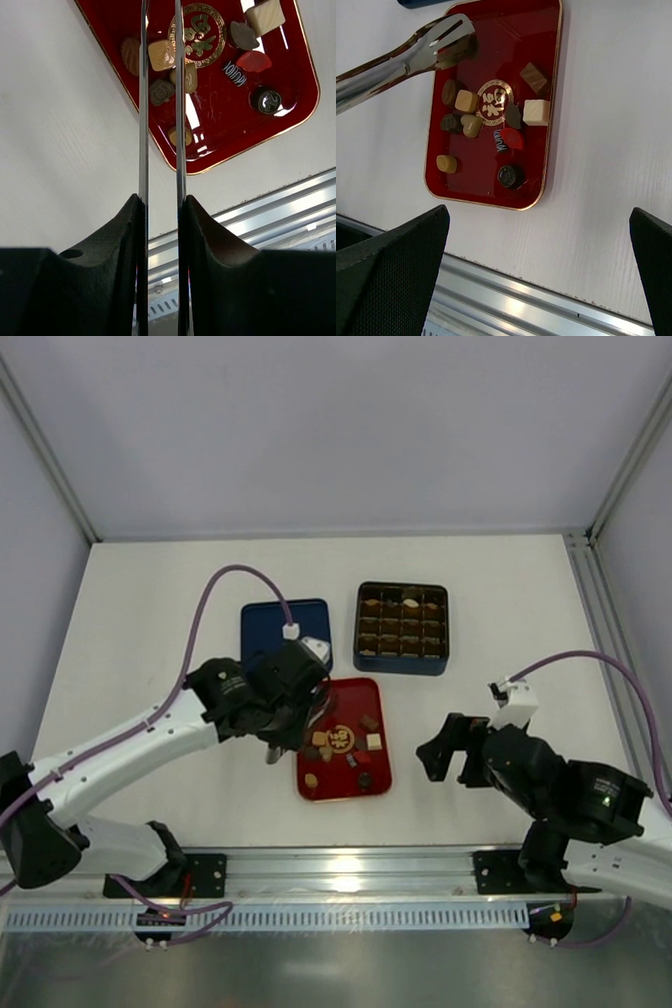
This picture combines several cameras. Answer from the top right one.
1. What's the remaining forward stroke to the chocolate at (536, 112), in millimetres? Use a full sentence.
Only counting the approach direction, the chocolate at (536, 112) is forward of the fingertip plane by 174 mm.
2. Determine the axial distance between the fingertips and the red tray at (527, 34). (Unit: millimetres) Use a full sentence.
Along the tool axis, the red tray at (527, 34) sits beyond the tool tip by 264 mm.
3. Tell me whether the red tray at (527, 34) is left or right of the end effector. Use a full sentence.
To grasp the red tray at (527, 34), the jaws have to slide left.
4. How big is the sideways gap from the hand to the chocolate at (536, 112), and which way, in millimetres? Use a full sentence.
Lining my fingers up with the chocolate at (536, 112) takes a sideways move of 6 mm left.
